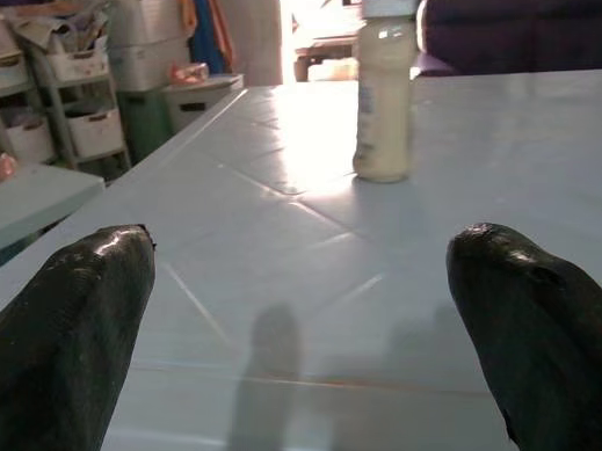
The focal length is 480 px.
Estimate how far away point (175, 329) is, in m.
0.231
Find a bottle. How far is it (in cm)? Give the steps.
Pixel: (386, 41)
Edges: (358, 82), (409, 84)
Apparent size = √((409 - 358)² + (84 - 82)²) = 51 px
Actual size ≈ 3.9 cm
Depth = focal length · actual size / apparent size = 480 · 3.9 / 51 = 36.7 cm
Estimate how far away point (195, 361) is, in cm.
21.0
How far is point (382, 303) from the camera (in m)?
0.240
